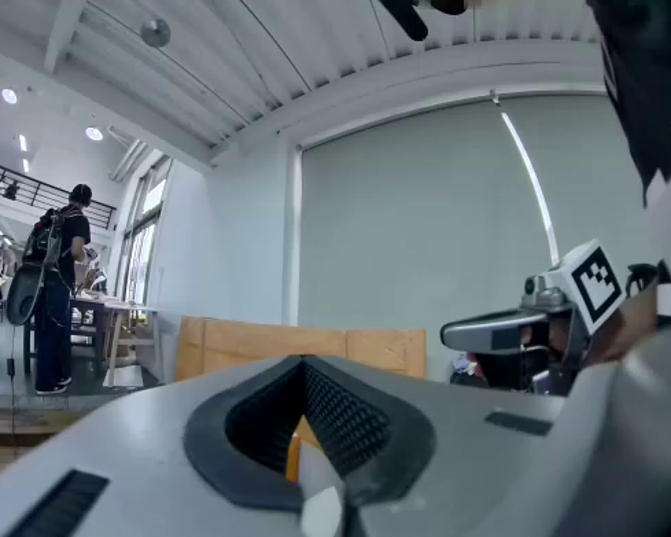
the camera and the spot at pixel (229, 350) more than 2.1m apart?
No
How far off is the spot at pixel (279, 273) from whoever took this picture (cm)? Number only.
140.9
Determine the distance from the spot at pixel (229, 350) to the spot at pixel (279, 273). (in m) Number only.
0.713
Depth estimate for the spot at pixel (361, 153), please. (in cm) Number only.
153.9
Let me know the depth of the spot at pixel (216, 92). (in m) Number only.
1.259
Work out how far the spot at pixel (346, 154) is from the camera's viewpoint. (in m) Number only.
1.586
